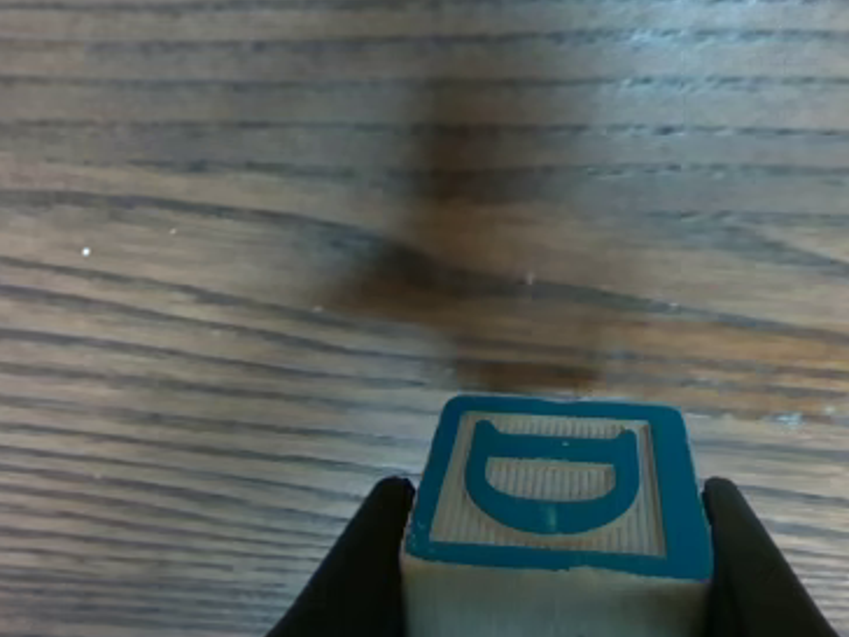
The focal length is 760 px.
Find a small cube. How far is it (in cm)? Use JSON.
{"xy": [556, 547], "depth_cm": 7.5}
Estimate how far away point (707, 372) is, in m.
0.128
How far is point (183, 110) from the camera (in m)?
0.117
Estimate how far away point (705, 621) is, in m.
0.061
